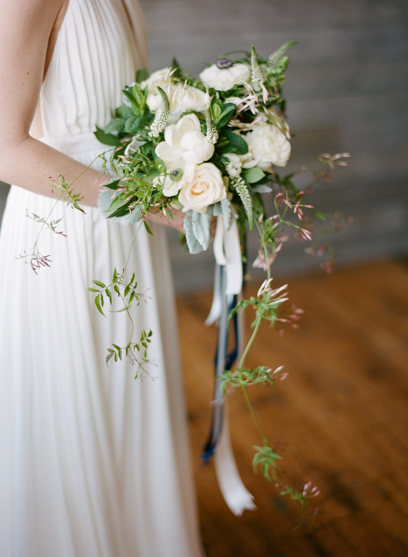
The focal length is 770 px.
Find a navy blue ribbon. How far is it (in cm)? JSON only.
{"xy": [221, 361], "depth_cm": 124.0}
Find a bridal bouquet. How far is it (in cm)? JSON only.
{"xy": [224, 185], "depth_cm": 102.1}
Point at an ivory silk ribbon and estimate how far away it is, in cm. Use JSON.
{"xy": [224, 362], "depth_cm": 123.6}
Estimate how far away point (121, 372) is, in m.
1.123
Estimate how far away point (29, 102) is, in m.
0.967
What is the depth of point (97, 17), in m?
1.043
